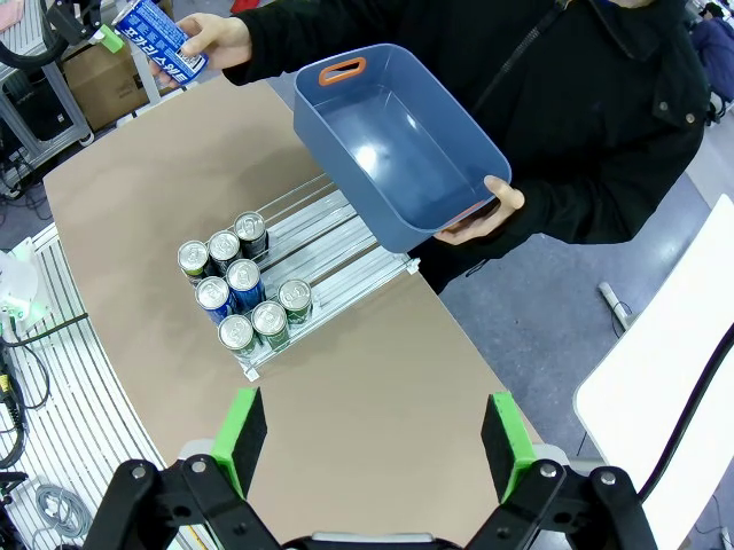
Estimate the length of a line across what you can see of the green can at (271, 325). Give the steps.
Actual size ~ 4.6 cm
Endpoints: (255, 327), (286, 324)
Size in the image = sqrt((286 - 255)**2 + (327 - 324)**2) = 31 px
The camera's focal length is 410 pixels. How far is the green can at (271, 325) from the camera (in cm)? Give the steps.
Distance from the camera = focal length * actual size / size in the image = 410 * 4.6 / 31 = 60.8 cm
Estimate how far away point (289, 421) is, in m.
0.684
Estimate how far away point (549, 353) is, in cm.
178.6
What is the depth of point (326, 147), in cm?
52.3
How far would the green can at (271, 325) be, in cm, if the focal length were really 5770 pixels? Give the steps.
Distance from the camera = focal length * actual size / size in the image = 5770 * 4.6 / 31 = 856.2 cm
